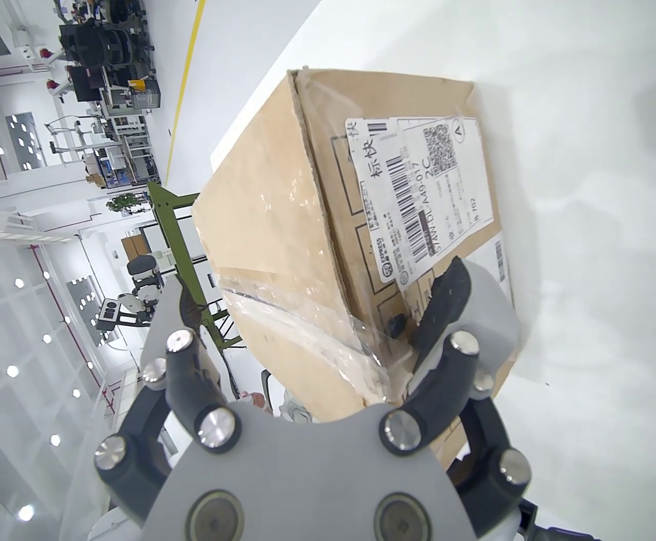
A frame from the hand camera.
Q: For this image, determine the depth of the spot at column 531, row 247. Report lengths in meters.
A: 0.176
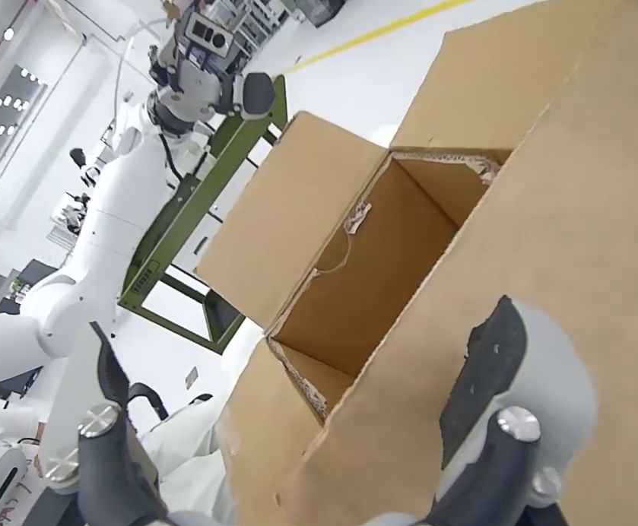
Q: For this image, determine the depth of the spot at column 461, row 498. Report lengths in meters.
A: 0.060
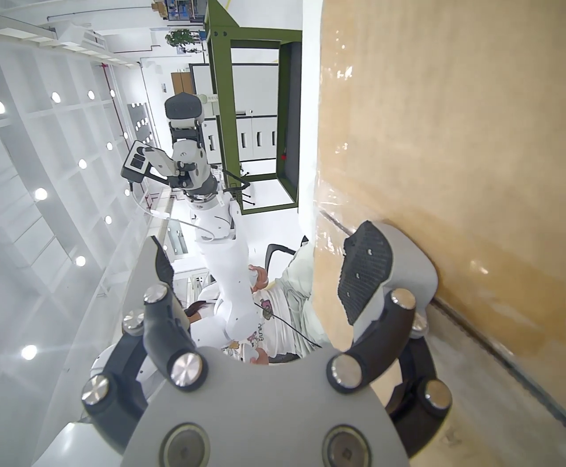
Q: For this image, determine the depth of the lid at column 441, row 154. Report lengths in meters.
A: 0.061
